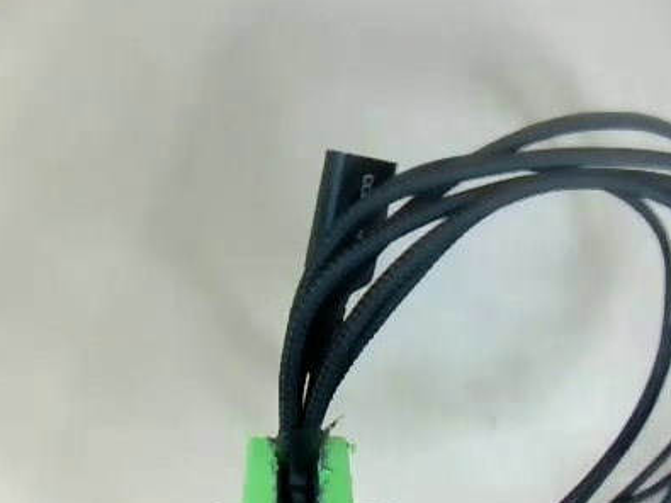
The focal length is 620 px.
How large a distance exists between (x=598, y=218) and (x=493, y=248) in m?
0.05

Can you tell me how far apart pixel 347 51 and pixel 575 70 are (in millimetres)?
94

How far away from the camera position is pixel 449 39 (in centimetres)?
22.8

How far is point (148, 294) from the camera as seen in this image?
243mm

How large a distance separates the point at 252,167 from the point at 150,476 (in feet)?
0.49

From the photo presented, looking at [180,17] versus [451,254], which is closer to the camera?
[180,17]

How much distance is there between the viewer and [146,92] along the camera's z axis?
0.734 feet

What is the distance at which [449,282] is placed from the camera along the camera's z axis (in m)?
0.25

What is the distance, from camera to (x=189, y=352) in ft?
0.82

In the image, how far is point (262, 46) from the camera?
0.733 ft

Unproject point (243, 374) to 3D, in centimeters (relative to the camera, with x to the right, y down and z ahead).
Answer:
(-3.9, 5.2, 25.5)

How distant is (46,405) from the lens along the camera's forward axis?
0.823 feet

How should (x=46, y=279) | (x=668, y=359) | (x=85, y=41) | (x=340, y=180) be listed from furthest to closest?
(x=668, y=359) > (x=46, y=279) > (x=85, y=41) > (x=340, y=180)

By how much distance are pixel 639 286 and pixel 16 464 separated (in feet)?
1.01

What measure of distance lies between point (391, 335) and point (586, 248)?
94 mm

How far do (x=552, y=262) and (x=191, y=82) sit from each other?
0.17 metres

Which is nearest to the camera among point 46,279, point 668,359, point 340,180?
point 340,180

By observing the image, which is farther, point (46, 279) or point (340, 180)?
point (46, 279)

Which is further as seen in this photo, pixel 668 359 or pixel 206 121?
pixel 668 359

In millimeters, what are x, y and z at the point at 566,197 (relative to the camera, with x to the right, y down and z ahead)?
(98, -24, 247)

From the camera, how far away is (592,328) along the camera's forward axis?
0.861 ft

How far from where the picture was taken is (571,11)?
0.748ft

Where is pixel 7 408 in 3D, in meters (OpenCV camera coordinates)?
(-0.152, 0.071, 0.250)
